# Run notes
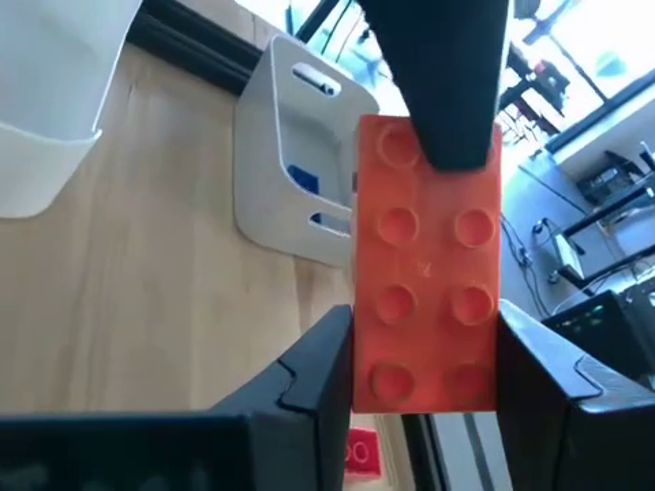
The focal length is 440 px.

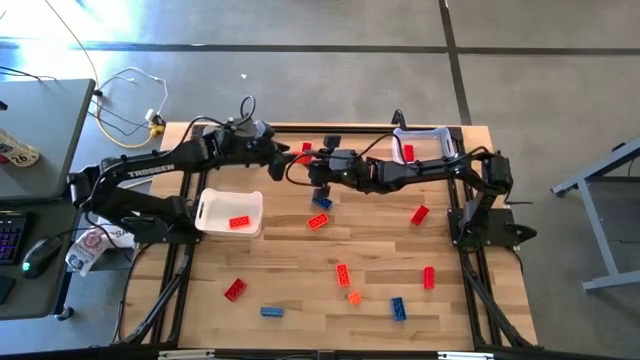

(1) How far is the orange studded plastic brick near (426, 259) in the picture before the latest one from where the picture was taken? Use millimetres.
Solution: 91 mm
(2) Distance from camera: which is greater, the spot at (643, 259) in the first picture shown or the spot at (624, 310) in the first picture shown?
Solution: the spot at (643, 259) in the first picture shown
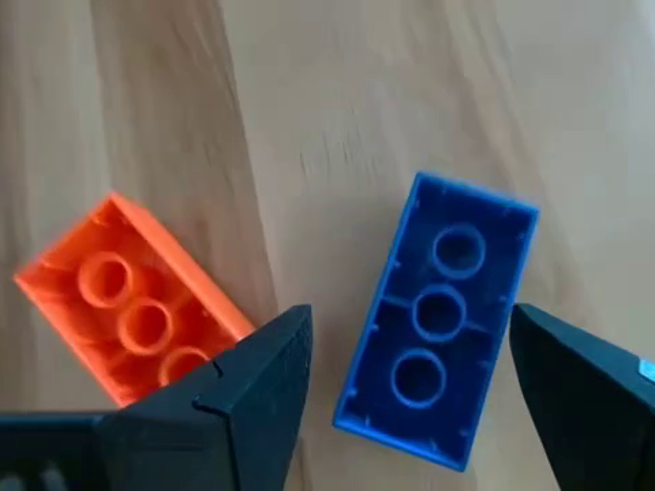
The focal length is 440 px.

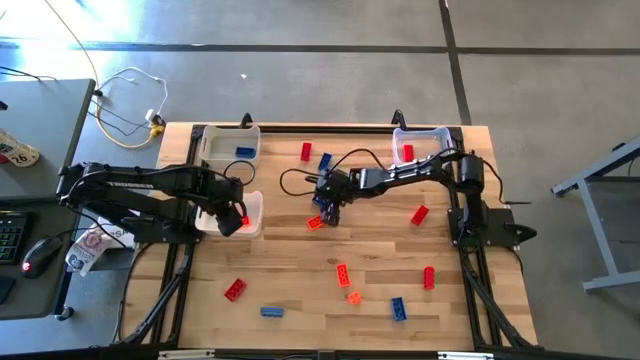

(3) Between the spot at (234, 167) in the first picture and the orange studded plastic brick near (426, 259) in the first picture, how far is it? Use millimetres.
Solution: 348 mm
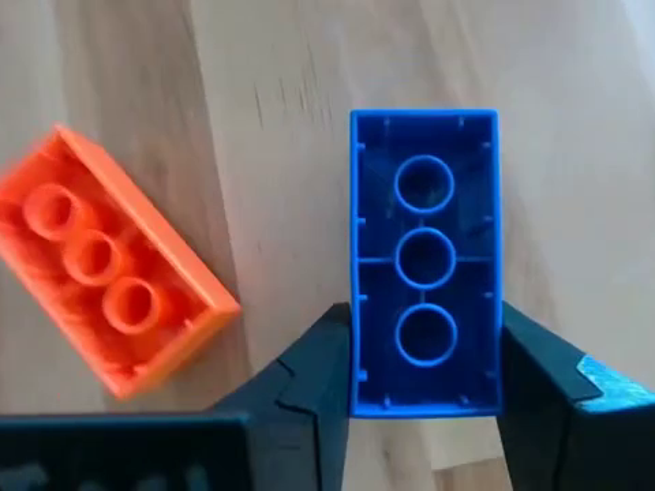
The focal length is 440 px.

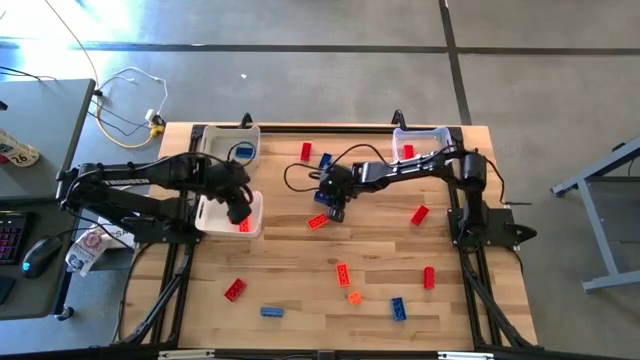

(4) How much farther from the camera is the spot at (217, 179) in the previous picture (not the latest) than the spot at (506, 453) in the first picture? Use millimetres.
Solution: 58 mm
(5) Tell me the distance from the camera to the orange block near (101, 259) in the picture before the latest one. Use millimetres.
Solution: 119 mm
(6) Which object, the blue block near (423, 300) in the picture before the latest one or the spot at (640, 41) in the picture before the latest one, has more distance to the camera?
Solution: the spot at (640, 41) in the picture before the latest one
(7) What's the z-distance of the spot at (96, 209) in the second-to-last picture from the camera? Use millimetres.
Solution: 120 mm
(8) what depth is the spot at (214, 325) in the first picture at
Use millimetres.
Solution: 319 mm
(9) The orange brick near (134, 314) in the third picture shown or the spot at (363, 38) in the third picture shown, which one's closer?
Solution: the orange brick near (134, 314) in the third picture shown
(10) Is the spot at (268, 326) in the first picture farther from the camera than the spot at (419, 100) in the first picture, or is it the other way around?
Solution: the spot at (268, 326) in the first picture
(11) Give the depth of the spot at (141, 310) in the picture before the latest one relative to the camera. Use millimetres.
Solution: 117 mm
